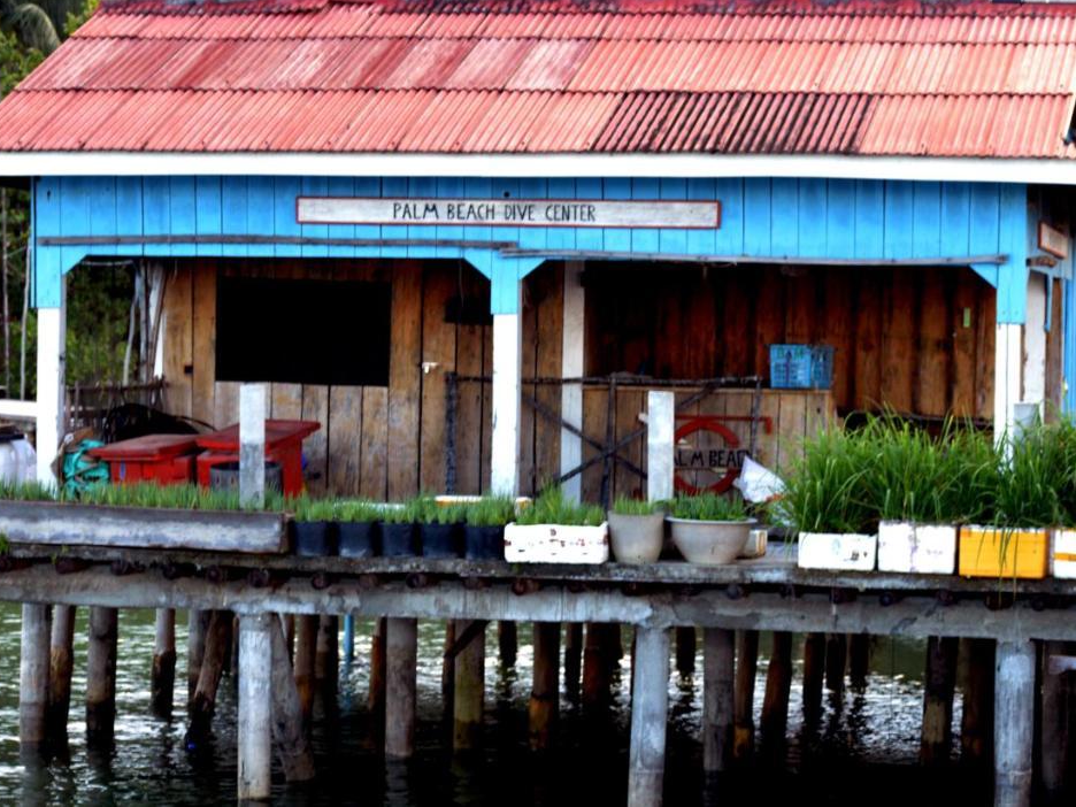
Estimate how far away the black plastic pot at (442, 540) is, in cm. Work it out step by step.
Opposite edges: (421, 540), (464, 540)
Physical span ≈ 29.0 cm
Span in the image = 464 − 421 = 43 px
Focal length ≈ 2270 px
Depth = focal length × physical span ÷ span in the image = 2270 × 29.0 ÷ 43 = 1530.9 cm
